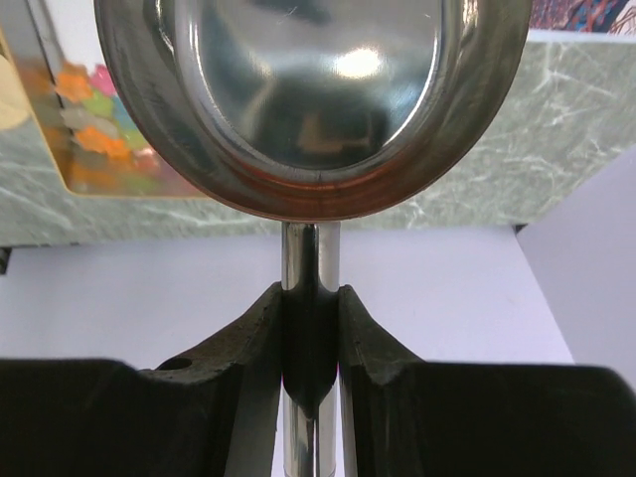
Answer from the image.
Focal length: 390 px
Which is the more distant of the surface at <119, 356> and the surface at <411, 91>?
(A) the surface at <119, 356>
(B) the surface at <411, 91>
A
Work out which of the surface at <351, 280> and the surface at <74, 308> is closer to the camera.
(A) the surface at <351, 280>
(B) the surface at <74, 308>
B
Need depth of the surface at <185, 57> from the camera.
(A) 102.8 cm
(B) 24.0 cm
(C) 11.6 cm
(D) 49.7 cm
C
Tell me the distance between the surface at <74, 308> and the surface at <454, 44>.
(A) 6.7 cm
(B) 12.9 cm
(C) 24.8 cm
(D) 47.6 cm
D
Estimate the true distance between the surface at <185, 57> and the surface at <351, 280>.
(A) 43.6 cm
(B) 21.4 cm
A
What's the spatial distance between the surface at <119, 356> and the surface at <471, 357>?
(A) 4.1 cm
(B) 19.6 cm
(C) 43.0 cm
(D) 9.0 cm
C
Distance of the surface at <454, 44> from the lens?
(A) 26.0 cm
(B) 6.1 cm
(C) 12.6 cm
C
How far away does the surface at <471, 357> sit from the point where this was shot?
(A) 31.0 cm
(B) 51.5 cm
B
